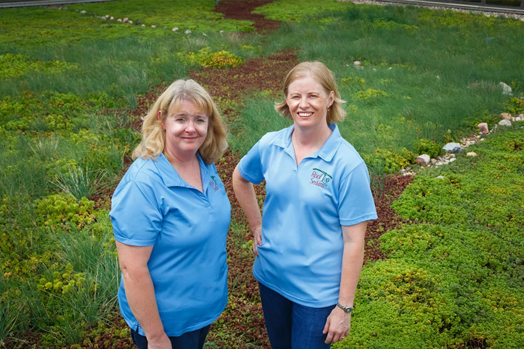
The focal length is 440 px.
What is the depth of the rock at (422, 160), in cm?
675.4
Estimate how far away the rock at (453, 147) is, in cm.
715.2
